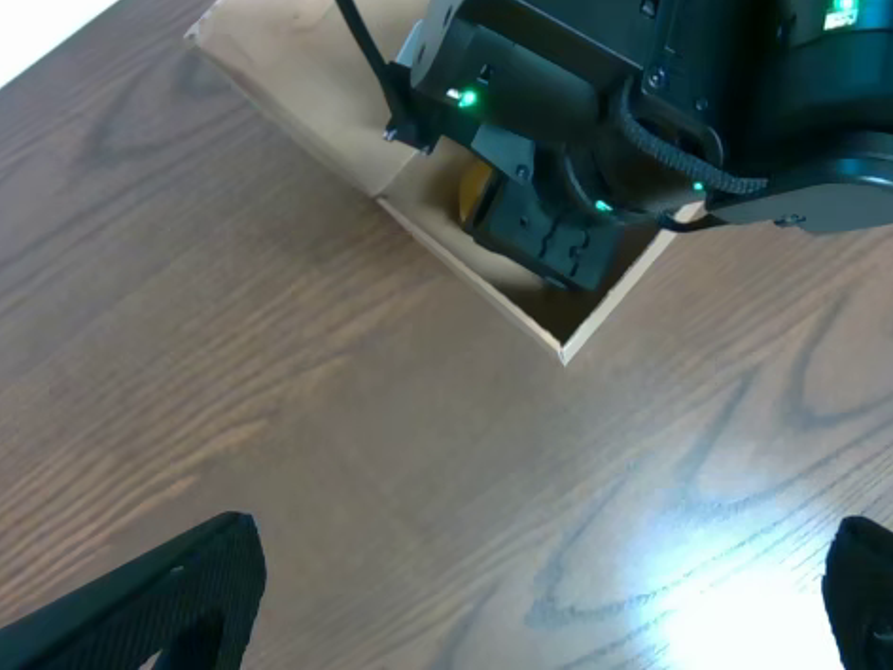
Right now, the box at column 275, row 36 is 15.2 in from the gripper tips.
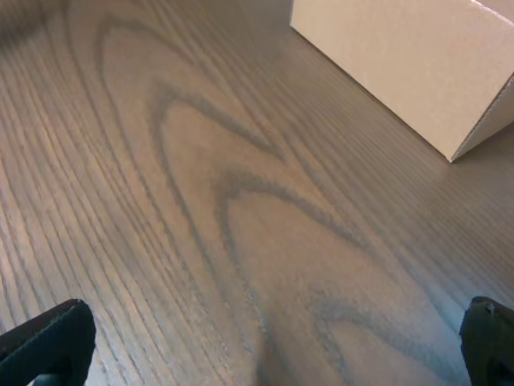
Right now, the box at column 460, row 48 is 8.2 in from the gripper tips.
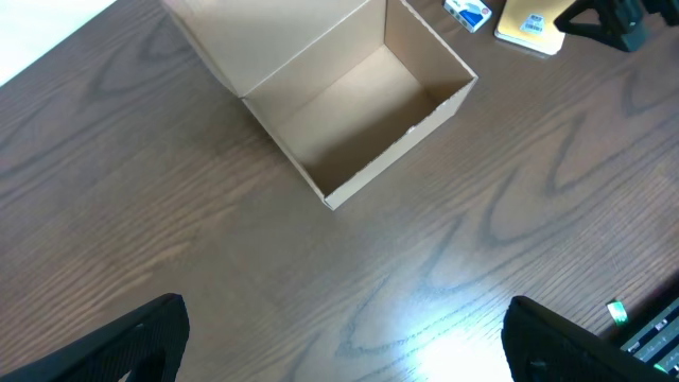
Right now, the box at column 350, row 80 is 15.4 in from the gripper tips.
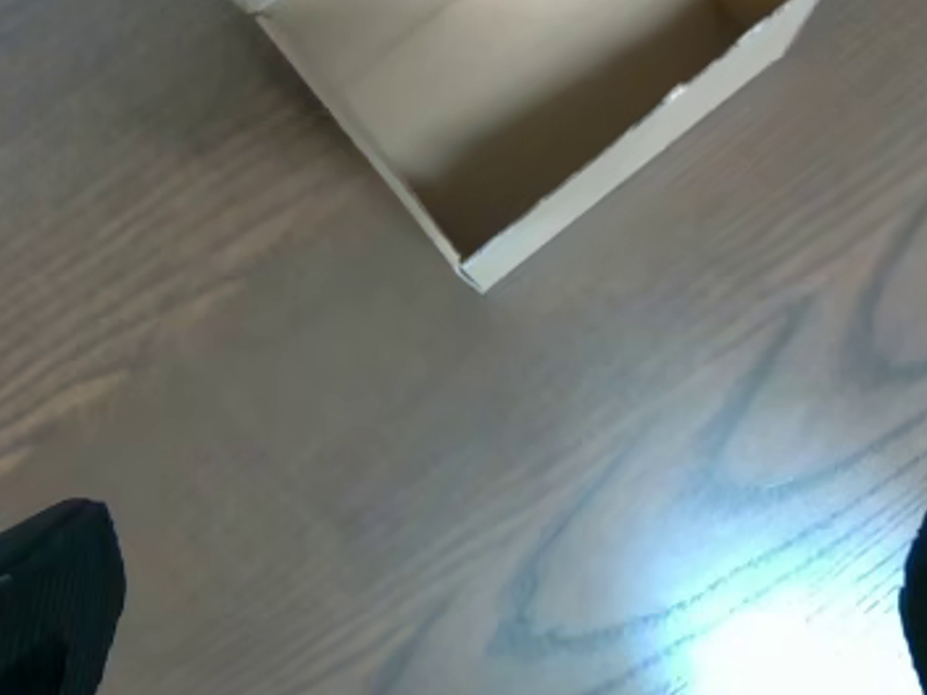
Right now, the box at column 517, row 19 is 14.8 in from the gripper tips.
